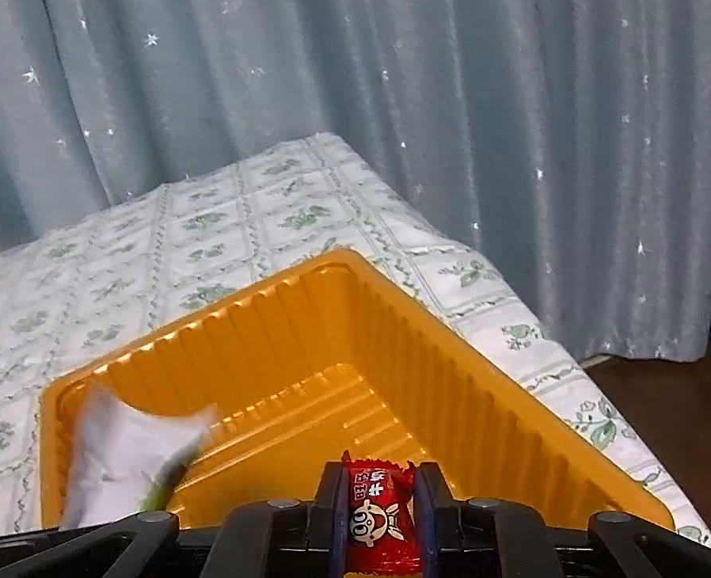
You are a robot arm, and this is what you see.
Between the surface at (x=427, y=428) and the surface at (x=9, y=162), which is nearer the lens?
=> the surface at (x=427, y=428)
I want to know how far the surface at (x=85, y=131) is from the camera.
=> 0.762 m
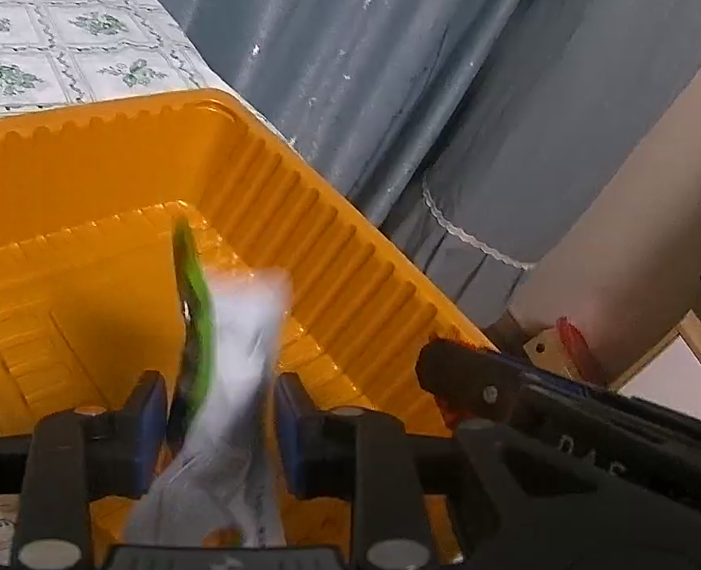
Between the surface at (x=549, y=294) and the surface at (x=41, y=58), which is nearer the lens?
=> the surface at (x=41, y=58)
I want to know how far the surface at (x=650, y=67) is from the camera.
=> 1.052 m
